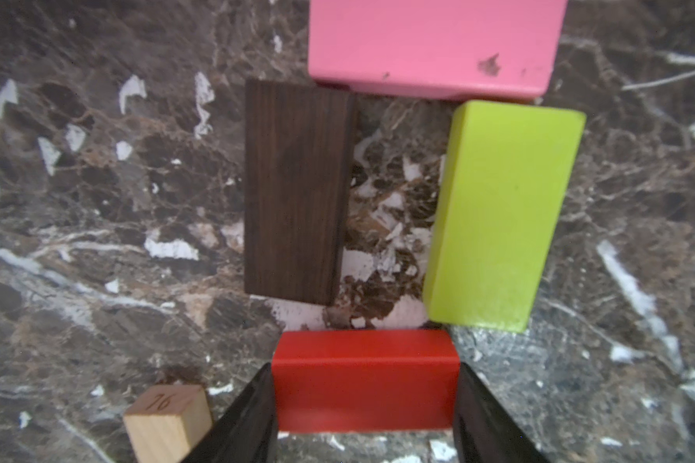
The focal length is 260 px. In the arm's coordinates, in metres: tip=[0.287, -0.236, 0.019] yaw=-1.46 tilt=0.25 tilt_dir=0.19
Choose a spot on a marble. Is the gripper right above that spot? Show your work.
Marble: pixel (619, 381)
Spot straight below the gripper: (366, 376)
Error right in the image ~ 0.096 m
Error up in the image ~ -0.004 m
Image right, in the arm's axes = (cos(yaw), sin(yaw)) = (cos(-1.46), sin(-1.46)) = (0.111, -0.994)
Image up, in the arm's axes = (-sin(yaw), cos(yaw)) = (0.994, 0.111)
Move = error right * image right + error up * image up = 0.096 * (0.111, -0.994) + (-0.004) * (0.994, 0.111) = (0.007, -0.096) m
Goal = tip + move = (0.287, -0.236) + (0.007, -0.096) = (0.294, -0.332) m
Length of the move = sqrt(0.007**2 + (-0.096)**2) = 0.096 m
Lined up (within 0.02 m)? 0.096 >= 0.02, so no
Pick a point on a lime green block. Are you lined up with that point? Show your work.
Lime green block: pixel (512, 144)
Spot straight below the gripper: (366, 376)
Error right in the image ~ 0.039 m
Error up in the image ~ 0.075 m
Image right, in the arm's axes = (cos(yaw), sin(yaw)) = (cos(-1.46), sin(-1.46)) = (0.111, -0.994)
Image up, in the arm's axes = (-sin(yaw), cos(yaw)) = (0.994, 0.111)
Move = error right * image right + error up * image up = 0.039 * (0.111, -0.994) + 0.075 * (0.994, 0.111) = (0.079, -0.030) m
Goal = tip + move = (0.287, -0.236) + (0.079, -0.030) = (0.366, -0.266) m
Length of the move = sqrt(0.079**2 + (-0.030)**2) = 0.085 m
Lined up (within 0.02 m)? 0.085 >= 0.02, so no
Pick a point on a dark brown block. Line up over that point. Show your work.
Dark brown block: pixel (300, 119)
Spot straight below the gripper: (366, 376)
Error right in the image ~ -0.017 m
Error up in the image ~ 0.081 m
Image right, in the arm's axes = (cos(yaw), sin(yaw)) = (cos(-1.46), sin(-1.46)) = (0.111, -0.994)
Image up, in the arm's axes = (-sin(yaw), cos(yaw)) = (0.994, 0.111)
Move = error right * image right + error up * image up = -0.017 * (0.111, -0.994) + 0.081 * (0.994, 0.111) = (0.079, 0.026) m
Goal = tip + move = (0.287, -0.236) + (0.079, 0.026) = (0.366, -0.210) m
Length of the move = sqrt(0.079**2 + 0.026**2) = 0.083 m
Lined up before moving (within 0.02 m)? 0.083 >= 0.02, so no
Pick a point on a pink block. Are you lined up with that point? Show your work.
Pink block: pixel (461, 48)
Spot straight below the gripper: (366, 376)
Error right in the image ~ 0.024 m
Error up in the image ~ 0.096 m
Image right, in the arm's axes = (cos(yaw), sin(yaw)) = (cos(-1.46), sin(-1.46)) = (0.111, -0.994)
Image up, in the arm's axes = (-sin(yaw), cos(yaw)) = (0.994, 0.111)
Move = error right * image right + error up * image up = 0.024 * (0.111, -0.994) + 0.096 * (0.994, 0.111) = (0.098, -0.013) m
Goal = tip + move = (0.287, -0.236) + (0.098, -0.013) = (0.385, -0.249) m
Length of the move = sqrt(0.098**2 + (-0.013)**2) = 0.099 m
Lined up (within 0.02 m)? 0.099 >= 0.02, so no
